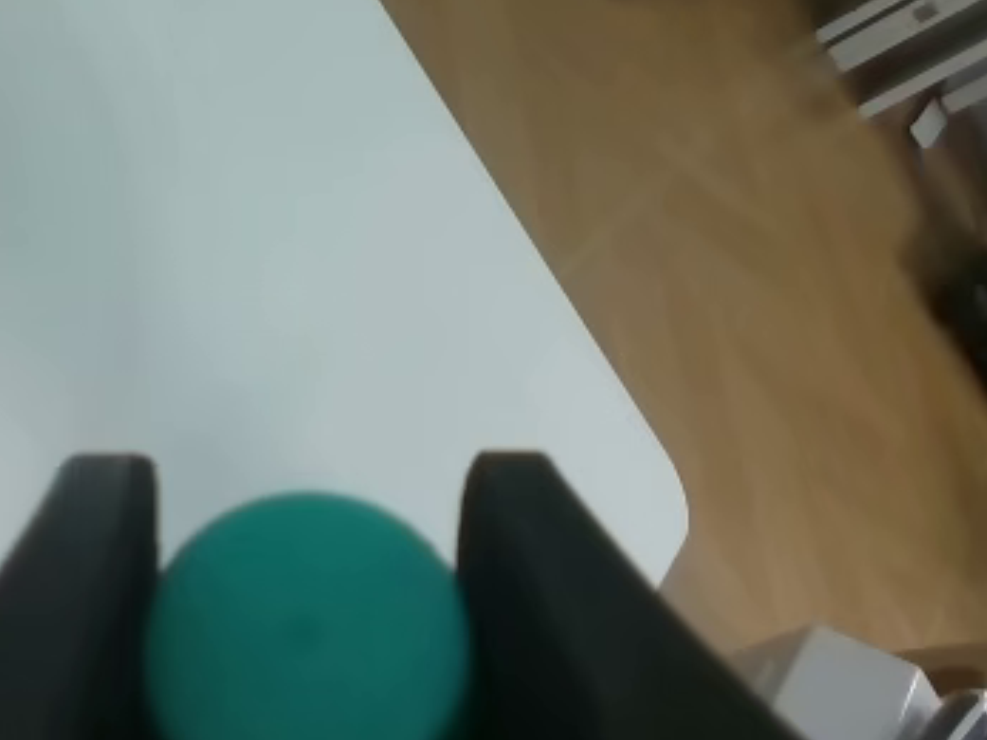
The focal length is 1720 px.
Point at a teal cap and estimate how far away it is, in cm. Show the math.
Location: (308, 656)
Endpoints: (146, 661), (467, 661)
Apparent size = 467 - 146 = 321 px
Real size ≈ 2.0 cm
Depth = focal length × real size / apparent size = 1720 × 2.0 / 321 = 10.7 cm
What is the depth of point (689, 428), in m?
2.489
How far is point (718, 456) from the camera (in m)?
2.516
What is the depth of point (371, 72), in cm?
68.4
